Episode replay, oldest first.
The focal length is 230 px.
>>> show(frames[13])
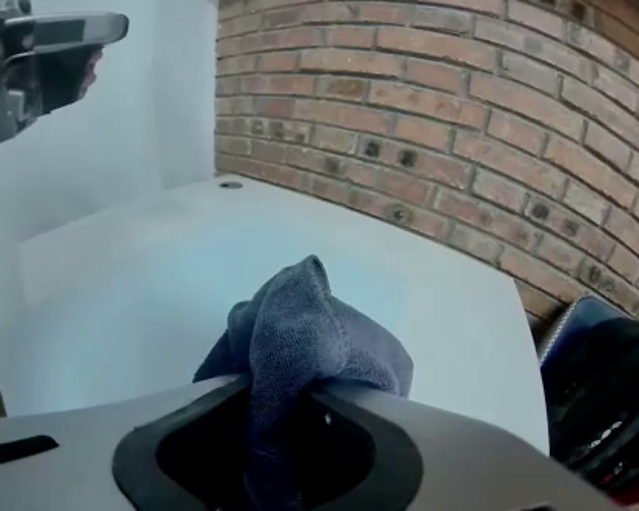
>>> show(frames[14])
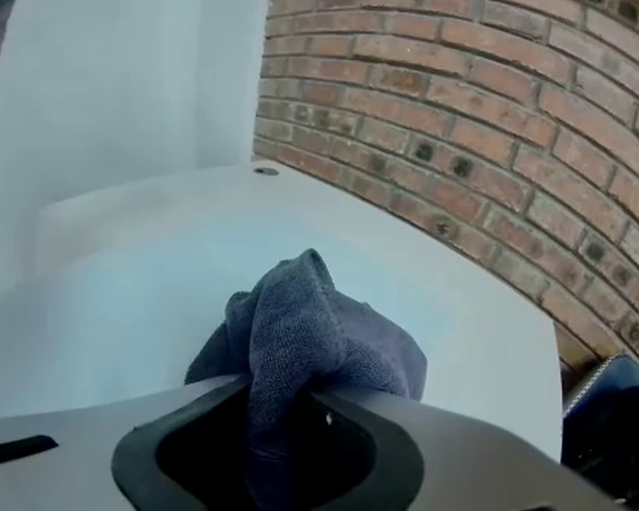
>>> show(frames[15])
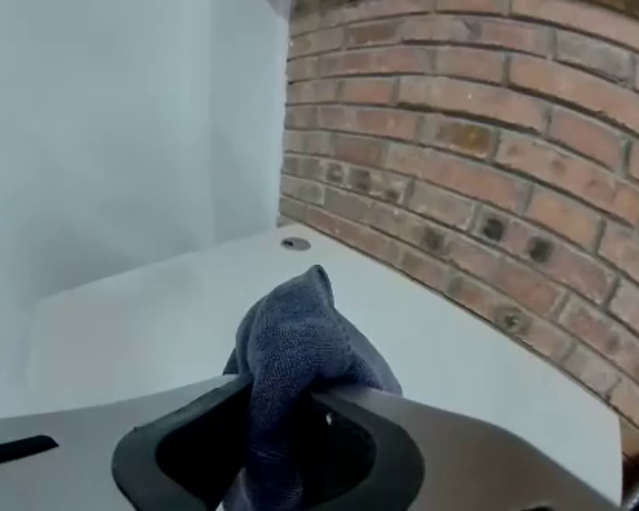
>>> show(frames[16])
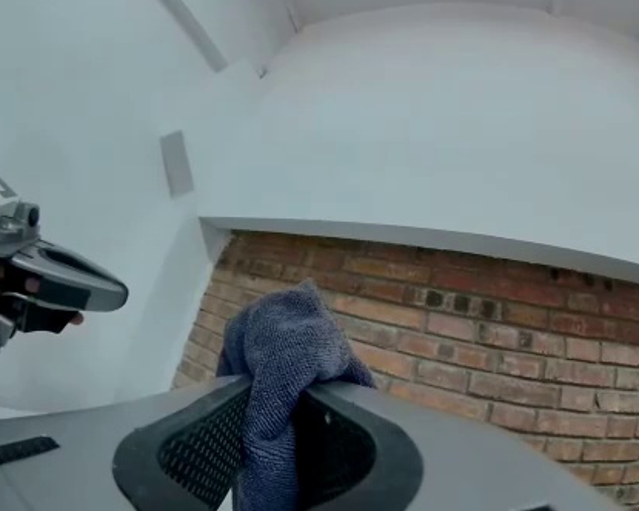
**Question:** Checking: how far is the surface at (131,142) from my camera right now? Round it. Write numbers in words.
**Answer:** twenty-two inches

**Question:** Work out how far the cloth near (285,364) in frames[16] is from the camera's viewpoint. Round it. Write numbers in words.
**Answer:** three inches

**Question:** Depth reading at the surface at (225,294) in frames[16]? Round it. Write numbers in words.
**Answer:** thirty inches

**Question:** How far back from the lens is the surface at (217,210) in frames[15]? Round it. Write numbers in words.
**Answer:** twenty-one inches

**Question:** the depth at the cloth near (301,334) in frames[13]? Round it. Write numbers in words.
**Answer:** four inches

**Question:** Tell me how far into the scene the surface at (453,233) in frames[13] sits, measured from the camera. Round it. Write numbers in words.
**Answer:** nineteen inches

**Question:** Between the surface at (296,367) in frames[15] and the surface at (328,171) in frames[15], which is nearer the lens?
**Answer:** the surface at (296,367) in frames[15]

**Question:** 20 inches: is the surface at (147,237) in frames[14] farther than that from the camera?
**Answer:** no

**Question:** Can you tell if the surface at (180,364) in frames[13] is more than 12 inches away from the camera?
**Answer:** no

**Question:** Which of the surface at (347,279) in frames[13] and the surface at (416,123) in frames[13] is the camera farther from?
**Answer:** the surface at (416,123) in frames[13]

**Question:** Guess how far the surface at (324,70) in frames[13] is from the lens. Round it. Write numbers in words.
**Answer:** eighteen inches

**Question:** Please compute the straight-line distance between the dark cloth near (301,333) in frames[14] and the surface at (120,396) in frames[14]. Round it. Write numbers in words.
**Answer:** six inches

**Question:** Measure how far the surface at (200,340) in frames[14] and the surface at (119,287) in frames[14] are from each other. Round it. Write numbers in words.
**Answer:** five inches

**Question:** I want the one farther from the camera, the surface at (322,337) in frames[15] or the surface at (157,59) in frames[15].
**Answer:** the surface at (157,59) in frames[15]

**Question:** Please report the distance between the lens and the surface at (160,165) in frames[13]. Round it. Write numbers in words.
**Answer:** twenty-two inches

